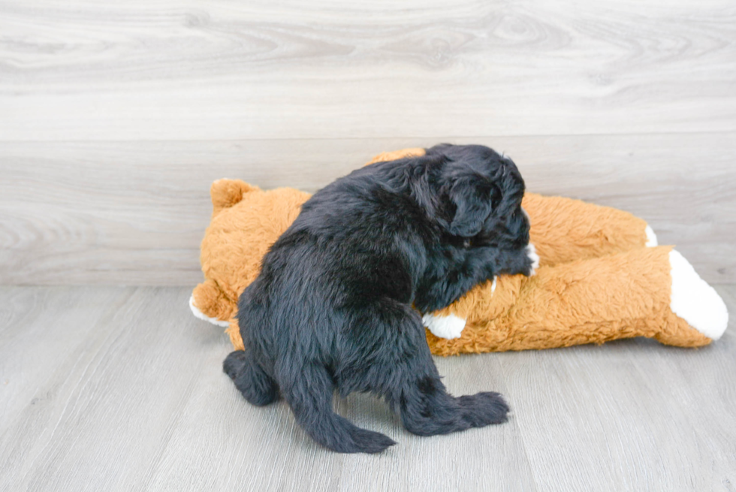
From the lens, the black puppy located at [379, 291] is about 71.5cm away.
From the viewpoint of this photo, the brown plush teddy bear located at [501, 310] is 82.8cm away.
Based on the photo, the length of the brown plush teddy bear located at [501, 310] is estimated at 59.5cm.
